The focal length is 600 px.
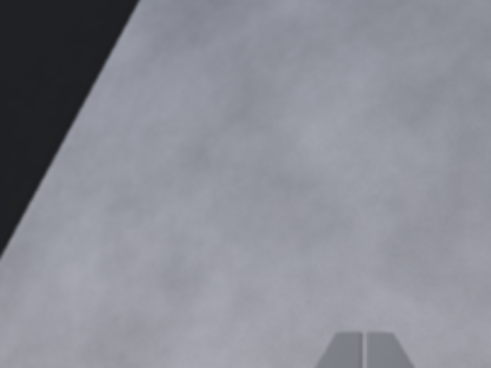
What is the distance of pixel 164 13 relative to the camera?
1.248 ft

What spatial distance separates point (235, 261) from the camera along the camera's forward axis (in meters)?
0.28

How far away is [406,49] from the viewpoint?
11.34 inches

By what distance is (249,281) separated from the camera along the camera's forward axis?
0.27 m

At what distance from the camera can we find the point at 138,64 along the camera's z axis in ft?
1.21

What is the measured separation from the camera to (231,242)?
0.929 ft

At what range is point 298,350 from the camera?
0.798 feet

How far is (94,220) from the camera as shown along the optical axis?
0.33 m
